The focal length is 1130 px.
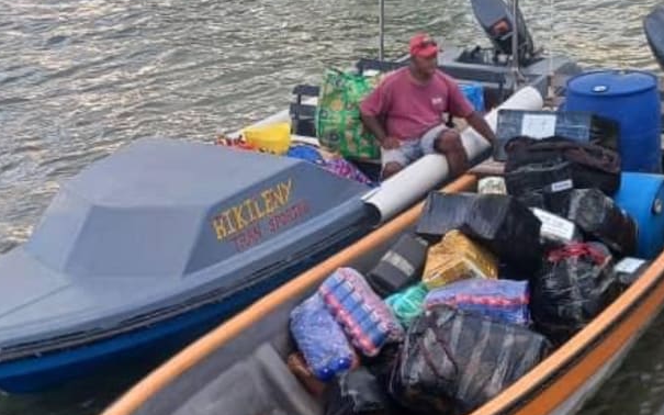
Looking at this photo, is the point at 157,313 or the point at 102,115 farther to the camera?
the point at 102,115

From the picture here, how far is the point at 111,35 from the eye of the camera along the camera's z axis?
59.1 ft

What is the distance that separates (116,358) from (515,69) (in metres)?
5.03

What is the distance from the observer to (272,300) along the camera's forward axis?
6.53m

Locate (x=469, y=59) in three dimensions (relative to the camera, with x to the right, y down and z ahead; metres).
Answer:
(1.37, -1.48, 11.29)

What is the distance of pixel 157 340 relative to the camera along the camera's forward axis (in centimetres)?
720

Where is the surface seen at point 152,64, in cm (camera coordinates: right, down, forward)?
(-253, -202, 1625)

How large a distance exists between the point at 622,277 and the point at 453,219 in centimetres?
114

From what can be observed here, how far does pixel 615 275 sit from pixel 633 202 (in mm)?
990

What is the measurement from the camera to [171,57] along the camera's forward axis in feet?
54.2

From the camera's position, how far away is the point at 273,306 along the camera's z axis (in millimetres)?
6491

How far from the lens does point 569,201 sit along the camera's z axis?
7370mm

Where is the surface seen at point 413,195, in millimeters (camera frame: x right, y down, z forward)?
(599, -85, 8313)

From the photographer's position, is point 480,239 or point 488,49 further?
point 488,49

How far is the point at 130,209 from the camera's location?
7.38 metres

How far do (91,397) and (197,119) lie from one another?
6.66 meters

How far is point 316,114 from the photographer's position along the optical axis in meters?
9.37

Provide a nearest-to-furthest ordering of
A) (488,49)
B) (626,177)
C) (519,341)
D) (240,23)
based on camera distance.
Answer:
(519,341), (626,177), (488,49), (240,23)

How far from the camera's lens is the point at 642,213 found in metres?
7.67

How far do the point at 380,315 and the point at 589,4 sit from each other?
12367 mm

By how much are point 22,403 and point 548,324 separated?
3521mm

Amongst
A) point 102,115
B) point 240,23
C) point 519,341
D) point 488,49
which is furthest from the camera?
point 240,23
